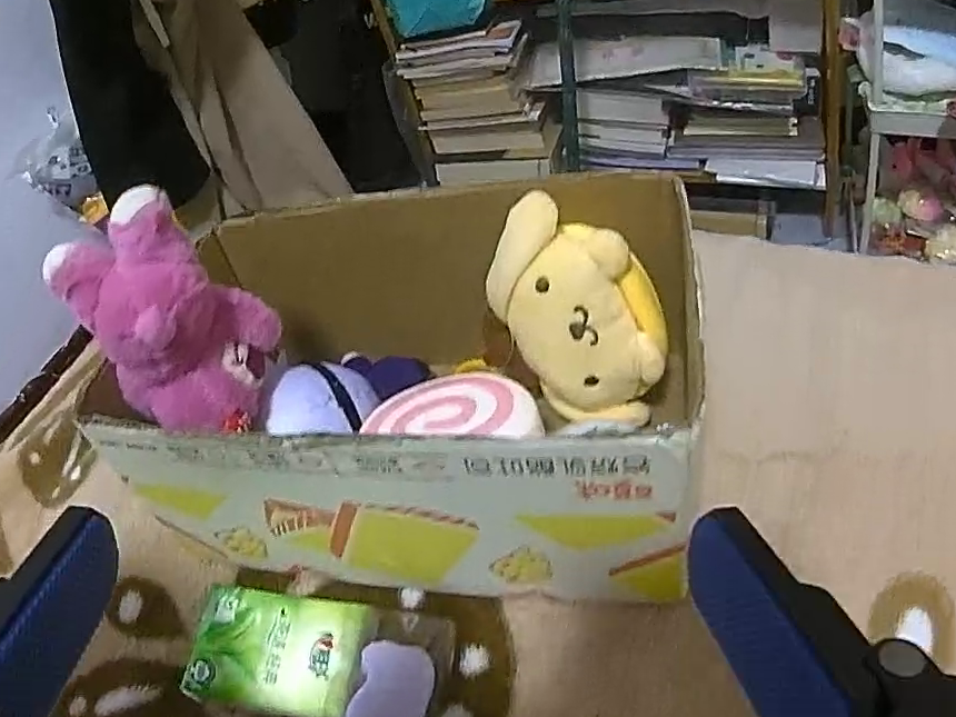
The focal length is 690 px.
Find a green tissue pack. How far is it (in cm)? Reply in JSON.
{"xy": [279, 653], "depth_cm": 25.5}
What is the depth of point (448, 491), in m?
0.221
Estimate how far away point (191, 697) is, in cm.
27.7
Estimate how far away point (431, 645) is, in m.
0.254
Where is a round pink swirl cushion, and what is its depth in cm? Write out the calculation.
Pixel: (457, 414)
Opposite edges: (382, 402), (537, 406)
Size in pixels = √((537 - 382)² + (406 - 402)²) = 155 px
Physical size ≈ 6.9 cm
Distance = focal length × physical size / size in pixels = 690 × 6.9 / 155 = 30.7 cm
